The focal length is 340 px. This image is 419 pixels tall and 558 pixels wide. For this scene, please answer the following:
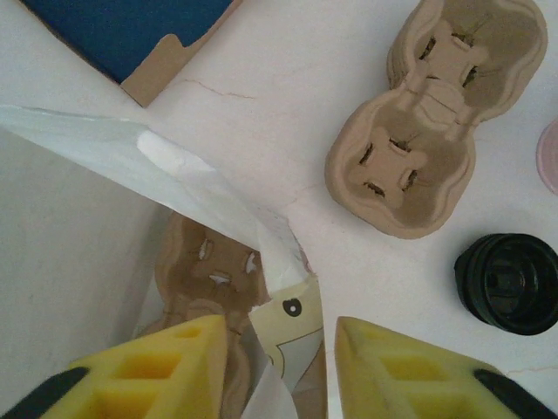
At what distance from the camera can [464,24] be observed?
292 mm

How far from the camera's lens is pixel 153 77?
0.30m

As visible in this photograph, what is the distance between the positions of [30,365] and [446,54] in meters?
0.49

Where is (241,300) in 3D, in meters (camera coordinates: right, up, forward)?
(-0.033, -0.084, 0.316)

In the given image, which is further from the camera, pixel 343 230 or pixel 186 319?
pixel 343 230

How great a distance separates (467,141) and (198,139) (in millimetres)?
240

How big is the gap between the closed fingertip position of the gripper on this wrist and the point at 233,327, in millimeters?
221

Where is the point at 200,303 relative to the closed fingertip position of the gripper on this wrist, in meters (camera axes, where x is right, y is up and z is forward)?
(-0.069, -0.048, 0.205)

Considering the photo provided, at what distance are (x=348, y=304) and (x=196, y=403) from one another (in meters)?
0.30

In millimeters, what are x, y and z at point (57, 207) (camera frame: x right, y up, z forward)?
(-214, 2, 332)

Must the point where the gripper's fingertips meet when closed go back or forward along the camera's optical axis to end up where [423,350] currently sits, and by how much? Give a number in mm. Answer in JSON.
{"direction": "back", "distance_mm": 22}

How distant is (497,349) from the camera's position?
354mm

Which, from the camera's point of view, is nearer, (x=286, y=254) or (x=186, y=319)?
(x=286, y=254)

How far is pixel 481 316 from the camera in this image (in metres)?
0.31

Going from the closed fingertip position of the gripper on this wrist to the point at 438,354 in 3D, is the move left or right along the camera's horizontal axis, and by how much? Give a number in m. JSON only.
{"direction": "right", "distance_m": 0.032}

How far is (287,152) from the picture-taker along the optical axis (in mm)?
342

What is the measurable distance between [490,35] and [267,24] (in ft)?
0.66

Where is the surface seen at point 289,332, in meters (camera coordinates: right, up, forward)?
(0.003, -0.029, 0.081)

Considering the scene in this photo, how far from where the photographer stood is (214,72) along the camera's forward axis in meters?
0.34

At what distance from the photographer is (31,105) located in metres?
0.33

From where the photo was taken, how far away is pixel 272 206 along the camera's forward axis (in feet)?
1.12

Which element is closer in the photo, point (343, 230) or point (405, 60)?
point (405, 60)

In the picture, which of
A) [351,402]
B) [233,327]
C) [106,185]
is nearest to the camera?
[351,402]

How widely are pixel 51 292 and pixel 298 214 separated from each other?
0.25 metres

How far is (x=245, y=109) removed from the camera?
339mm

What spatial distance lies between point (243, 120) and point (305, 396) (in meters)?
0.29

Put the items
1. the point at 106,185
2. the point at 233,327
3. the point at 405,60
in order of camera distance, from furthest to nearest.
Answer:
the point at 106,185 → the point at 233,327 → the point at 405,60
